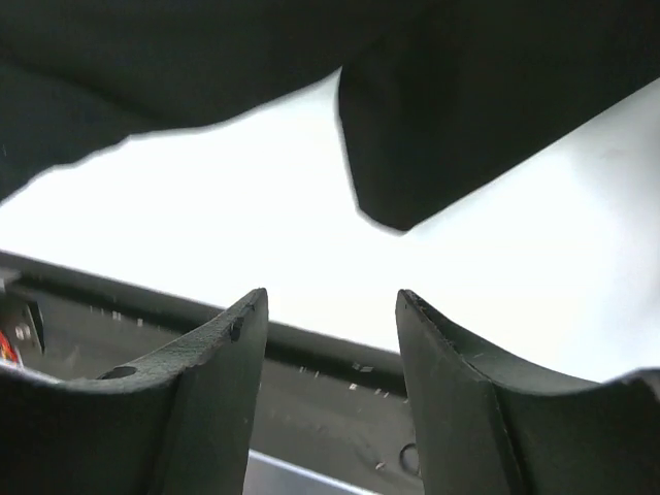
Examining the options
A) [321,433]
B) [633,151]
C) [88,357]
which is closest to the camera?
[633,151]

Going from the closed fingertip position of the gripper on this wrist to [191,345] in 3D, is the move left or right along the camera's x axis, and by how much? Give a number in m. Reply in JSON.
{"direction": "left", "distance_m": 0.032}

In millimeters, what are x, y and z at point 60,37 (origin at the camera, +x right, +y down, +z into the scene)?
(-196, -152, 284)

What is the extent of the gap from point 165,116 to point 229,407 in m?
0.244

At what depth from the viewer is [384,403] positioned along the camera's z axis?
323mm

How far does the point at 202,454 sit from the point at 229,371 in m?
0.021

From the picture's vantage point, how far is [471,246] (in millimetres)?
254

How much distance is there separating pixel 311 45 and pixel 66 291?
34.8 cm

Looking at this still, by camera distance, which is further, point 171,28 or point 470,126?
point 171,28

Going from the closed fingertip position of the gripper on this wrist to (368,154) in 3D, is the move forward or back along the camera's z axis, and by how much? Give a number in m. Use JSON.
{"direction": "forward", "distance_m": 0.095}

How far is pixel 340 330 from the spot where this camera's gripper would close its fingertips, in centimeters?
17.0

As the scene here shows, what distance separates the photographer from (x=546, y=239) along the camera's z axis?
0.238 metres

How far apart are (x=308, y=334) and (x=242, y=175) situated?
0.135 metres

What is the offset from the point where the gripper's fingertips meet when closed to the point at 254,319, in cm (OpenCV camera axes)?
(-2.3, 0.4, -2.8)

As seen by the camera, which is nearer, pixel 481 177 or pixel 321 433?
pixel 481 177

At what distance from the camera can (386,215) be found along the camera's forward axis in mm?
252

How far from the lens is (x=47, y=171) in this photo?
1.117 feet

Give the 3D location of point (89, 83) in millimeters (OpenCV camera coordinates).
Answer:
(-178, -121, 289)

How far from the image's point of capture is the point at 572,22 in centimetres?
19.1

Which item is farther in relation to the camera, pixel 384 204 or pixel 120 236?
pixel 120 236

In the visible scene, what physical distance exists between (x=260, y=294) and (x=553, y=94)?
0.593 ft

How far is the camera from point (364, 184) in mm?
251

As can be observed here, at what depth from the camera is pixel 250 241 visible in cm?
30.5

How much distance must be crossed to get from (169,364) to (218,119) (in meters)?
0.222

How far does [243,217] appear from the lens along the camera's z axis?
0.979 feet

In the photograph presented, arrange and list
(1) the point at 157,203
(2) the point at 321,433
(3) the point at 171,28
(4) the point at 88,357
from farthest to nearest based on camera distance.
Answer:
(4) the point at 88,357 → (2) the point at 321,433 → (1) the point at 157,203 → (3) the point at 171,28

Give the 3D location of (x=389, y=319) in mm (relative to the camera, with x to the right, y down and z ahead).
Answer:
(40, 50, 295)
